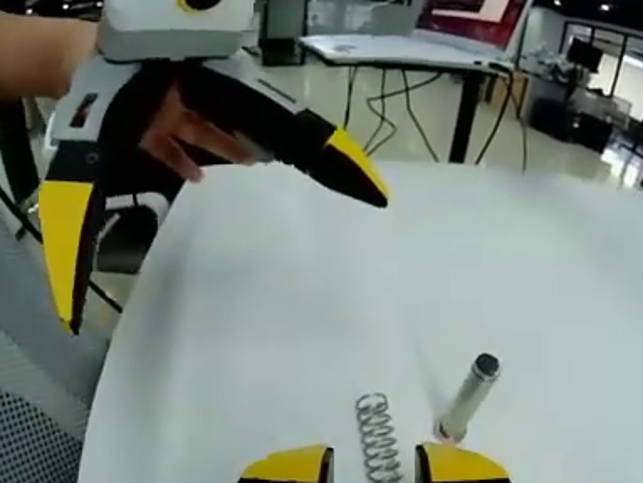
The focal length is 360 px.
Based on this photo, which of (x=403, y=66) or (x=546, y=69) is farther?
(x=546, y=69)

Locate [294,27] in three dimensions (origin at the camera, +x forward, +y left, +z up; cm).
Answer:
(500.0, 52.0, 348.4)

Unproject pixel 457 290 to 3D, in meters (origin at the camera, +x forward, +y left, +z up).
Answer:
(0.241, -0.098, -0.034)

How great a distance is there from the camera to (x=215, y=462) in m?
0.14

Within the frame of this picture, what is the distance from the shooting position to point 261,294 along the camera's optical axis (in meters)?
0.24

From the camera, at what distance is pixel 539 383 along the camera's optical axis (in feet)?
0.56

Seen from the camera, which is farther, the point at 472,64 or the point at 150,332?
the point at 472,64

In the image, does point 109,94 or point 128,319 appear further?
point 128,319

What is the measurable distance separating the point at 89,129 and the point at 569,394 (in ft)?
0.91

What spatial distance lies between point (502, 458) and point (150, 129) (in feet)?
0.90

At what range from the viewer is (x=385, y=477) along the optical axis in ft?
0.42

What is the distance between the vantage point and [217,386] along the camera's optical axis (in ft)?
0.57

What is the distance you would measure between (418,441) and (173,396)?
131mm

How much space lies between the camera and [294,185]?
0.39 m

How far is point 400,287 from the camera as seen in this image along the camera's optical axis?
0.24 m

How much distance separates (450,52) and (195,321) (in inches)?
18.99

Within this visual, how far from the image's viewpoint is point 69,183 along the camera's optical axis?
9.7 centimetres

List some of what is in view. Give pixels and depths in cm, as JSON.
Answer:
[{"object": "spring", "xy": [378, 446], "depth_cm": 14.2}, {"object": "pin", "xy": [469, 393], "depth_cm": 12.4}]
